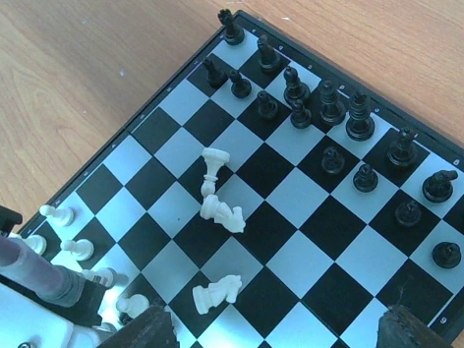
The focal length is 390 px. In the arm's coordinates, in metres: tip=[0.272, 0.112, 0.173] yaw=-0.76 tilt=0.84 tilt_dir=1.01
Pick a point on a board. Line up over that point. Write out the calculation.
Board: pixel (323, 259)
Spot straight below the gripper: (327, 333)
Error right in the image ≈ -0.001 m
Error up in the image ≈ 0.045 m
Image right, in the arm's axes = (cos(yaw), sin(yaw)) = (cos(-0.76), sin(-0.76)) = (0.725, -0.689)
Image up, in the arm's axes = (-sin(yaw), cos(yaw)) = (0.689, 0.725)
Move = error right × image right + error up × image up = -0.001 × (0.725, -0.689) + 0.045 × (0.689, 0.725) = (0.030, 0.033) m
New position = tip + move = (0.272, 0.112) + (0.030, 0.033) = (0.302, 0.145) m
Length of the move = √(0.030² + 0.033²) = 0.045 m
Lined up before the move (within 0.02 m)? 0.045 ≥ 0.02, so no
